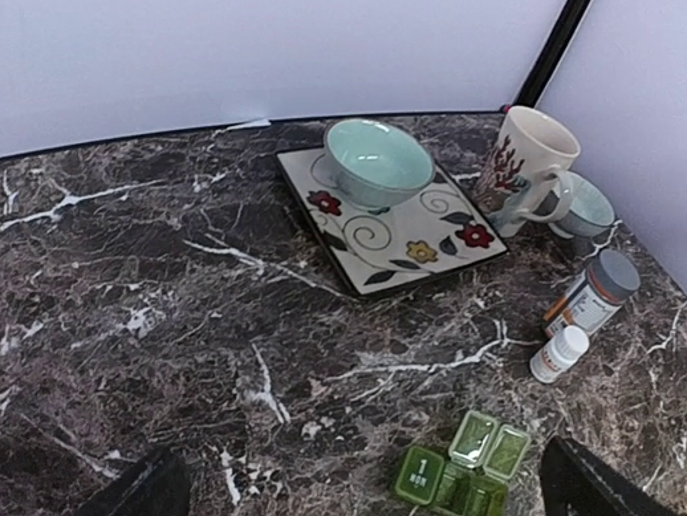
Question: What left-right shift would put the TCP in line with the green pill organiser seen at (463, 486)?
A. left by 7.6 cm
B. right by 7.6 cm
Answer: B

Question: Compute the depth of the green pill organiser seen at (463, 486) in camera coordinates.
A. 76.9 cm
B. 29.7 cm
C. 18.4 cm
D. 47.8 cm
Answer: B

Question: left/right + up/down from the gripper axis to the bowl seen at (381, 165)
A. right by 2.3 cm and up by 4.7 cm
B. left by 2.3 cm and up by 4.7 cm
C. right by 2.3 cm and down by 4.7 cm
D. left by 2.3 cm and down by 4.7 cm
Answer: C

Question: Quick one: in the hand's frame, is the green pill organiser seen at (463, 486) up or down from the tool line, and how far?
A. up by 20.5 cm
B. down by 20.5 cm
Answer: B

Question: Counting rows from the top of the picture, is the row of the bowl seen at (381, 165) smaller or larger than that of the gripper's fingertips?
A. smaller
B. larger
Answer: A

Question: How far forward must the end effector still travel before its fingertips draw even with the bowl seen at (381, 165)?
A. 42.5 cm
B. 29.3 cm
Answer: A

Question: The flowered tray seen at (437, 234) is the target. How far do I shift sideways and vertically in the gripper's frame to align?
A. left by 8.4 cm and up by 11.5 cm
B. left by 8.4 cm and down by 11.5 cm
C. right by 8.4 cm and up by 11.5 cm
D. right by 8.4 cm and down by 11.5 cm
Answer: D

